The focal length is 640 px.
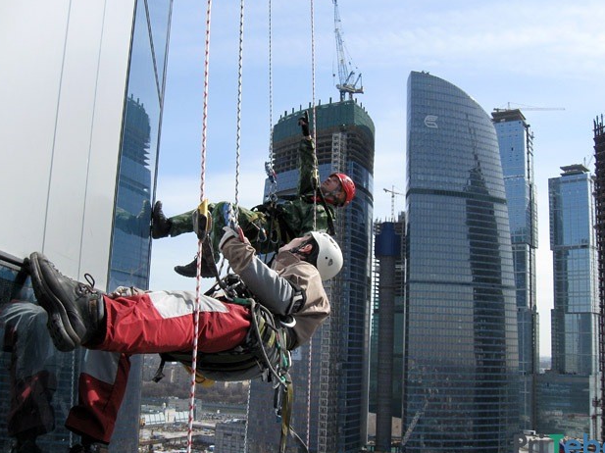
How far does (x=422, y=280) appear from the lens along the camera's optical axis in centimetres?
6095

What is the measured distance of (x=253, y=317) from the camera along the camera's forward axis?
259 cm

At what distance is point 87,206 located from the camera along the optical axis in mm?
2839

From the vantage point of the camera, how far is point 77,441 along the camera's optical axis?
2.77 metres

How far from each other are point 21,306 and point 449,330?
59.9 meters

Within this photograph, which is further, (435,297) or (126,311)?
(435,297)

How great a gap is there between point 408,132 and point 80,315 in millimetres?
65155

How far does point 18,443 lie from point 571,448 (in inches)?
2693

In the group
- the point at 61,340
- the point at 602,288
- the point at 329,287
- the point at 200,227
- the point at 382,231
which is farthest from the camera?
the point at 382,231

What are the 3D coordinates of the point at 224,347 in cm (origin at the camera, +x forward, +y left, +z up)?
(262, 32, -49)

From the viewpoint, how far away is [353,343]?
60.4m

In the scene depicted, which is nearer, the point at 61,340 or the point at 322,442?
the point at 61,340

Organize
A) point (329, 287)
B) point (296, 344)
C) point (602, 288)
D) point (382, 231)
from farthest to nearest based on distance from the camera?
point (382, 231), point (329, 287), point (602, 288), point (296, 344)

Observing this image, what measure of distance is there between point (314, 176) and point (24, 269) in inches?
119

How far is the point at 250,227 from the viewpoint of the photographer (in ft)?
14.7

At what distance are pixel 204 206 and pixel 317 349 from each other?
55.7 m

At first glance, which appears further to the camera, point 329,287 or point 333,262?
point 329,287

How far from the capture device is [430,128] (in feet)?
208

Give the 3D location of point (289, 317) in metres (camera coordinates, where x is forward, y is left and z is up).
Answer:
(2.96, 0.06, -0.42)

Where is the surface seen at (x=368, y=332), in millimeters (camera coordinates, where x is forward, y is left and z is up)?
(65772, -6725, -10886)

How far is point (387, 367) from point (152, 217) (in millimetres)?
68706

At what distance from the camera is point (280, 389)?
3170mm

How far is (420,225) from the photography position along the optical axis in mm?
62094
